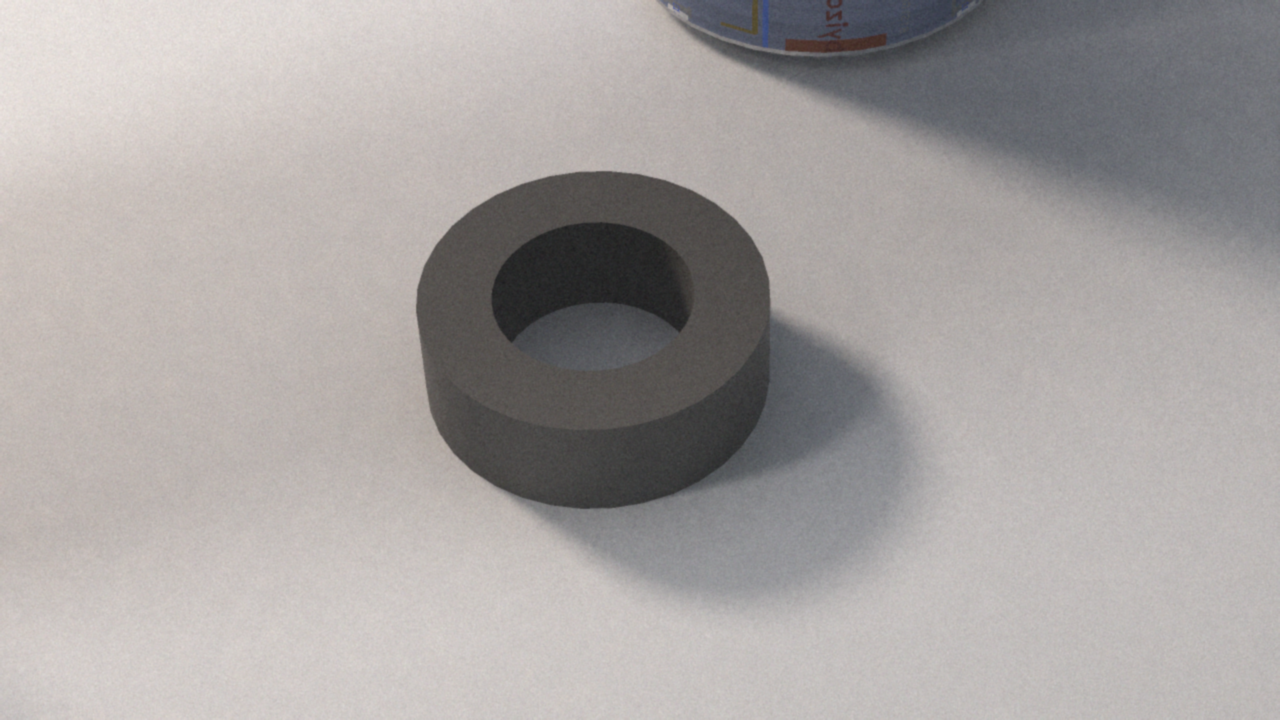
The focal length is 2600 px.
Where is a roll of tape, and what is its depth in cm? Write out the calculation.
Location: (599, 414)
Edges: (420, 339), (769, 339)
Apparent span = 769 - 420 = 349 px
Physical span: about 5.4 cm
Distance = focal length * physical span / apparent span = 2600 * 5.4 / 349 = 40.2 cm
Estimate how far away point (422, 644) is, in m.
0.39
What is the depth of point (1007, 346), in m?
0.42
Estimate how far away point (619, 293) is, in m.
0.43
